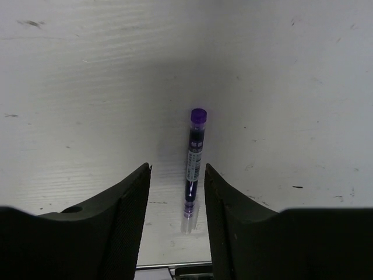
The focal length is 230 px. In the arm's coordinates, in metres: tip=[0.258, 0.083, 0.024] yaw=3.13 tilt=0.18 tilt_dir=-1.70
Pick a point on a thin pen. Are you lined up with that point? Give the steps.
Thin pen: pixel (195, 153)
Going straight down, the gripper lands at: (177, 151)
Offset right in the image ≈ 0.012 m
Offset up in the image ≈ 0.004 m
Image right, in the arm's axes = (cos(yaw), sin(yaw)) = (cos(3.13), sin(3.13)) = (-1.000, 0.012)
Image up, in the arm's axes = (-sin(yaw), cos(yaw)) = (-0.012, -1.000)
Move = offset right * image right + offset up * image up = 0.012 * (-1.000, 0.012) + 0.004 * (-0.012, -1.000) = (-0.012, -0.004) m
Target = tip + move = (0.258, 0.083) + (-0.012, -0.004) = (0.246, 0.079) m
Length of the move = sqrt((-0.012)^2 + (-0.004)^2) = 0.013 m
Lined up (within 0.02 m)? 0.013 < 0.02, so yes
